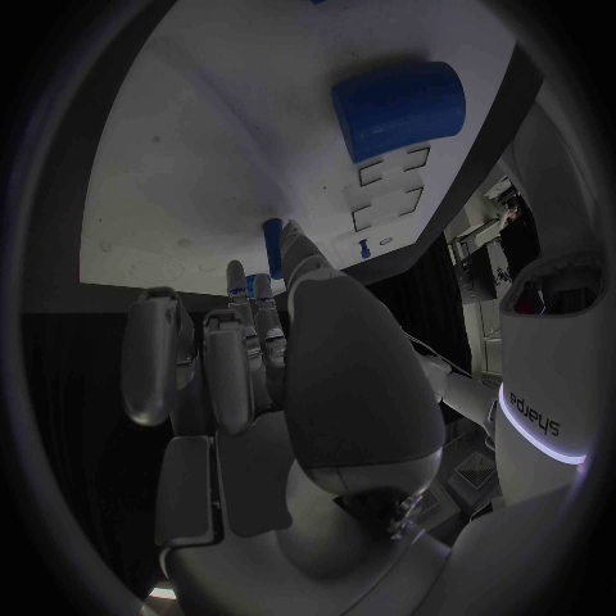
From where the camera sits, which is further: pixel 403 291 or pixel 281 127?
pixel 403 291

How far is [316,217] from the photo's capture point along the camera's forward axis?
15.9 cm

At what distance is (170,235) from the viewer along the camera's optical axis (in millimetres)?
102

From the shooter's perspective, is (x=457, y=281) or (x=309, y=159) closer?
(x=309, y=159)

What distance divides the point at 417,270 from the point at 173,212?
1622 mm

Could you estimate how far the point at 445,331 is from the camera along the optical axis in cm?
116.2

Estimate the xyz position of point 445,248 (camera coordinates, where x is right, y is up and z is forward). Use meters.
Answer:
(1.225, 0.402, 1.144)

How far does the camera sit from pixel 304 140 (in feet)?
0.268

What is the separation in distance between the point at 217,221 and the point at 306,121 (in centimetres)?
8.2

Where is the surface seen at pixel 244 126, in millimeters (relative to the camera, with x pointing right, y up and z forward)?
(-28, 70, 64)

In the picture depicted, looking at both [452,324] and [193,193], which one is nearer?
[193,193]

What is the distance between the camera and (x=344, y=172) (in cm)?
11.2

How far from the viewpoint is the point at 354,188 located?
122mm

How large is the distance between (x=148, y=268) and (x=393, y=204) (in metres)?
0.251

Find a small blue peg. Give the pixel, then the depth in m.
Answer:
(273,245), 0.131 m

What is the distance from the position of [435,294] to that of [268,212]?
5.202 ft

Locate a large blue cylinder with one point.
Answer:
[399,108]

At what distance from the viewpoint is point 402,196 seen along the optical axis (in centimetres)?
12.7

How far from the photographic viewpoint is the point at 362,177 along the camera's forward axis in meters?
0.108
